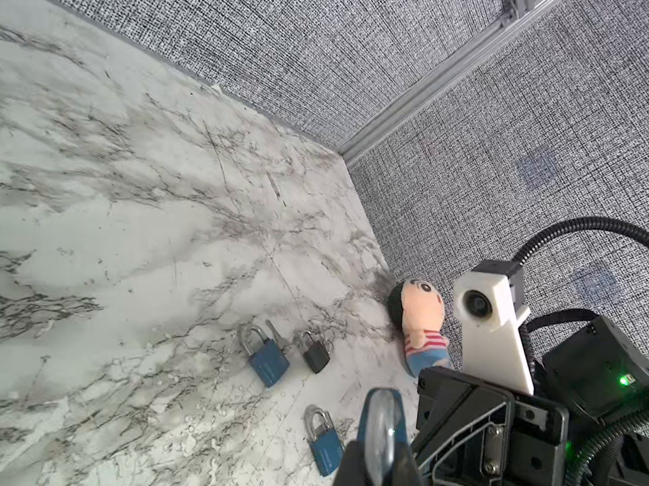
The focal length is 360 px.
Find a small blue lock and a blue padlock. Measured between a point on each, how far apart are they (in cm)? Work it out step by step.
Small blue lock: at (324, 441), depth ≈ 39.2 cm
Blue padlock: at (267, 360), depth ≈ 37.6 cm
Difference across the image ≈ 10.3 cm
Depth difference = 39.2 − 37.6 = 1.6 cm
Straight-line distance = √(difference across the image² + depth difference²) = √(10.3² + 1.6²) = 10.4 cm
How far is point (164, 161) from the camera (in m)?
0.401
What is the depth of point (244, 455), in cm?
32.5
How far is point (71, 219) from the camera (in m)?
0.294
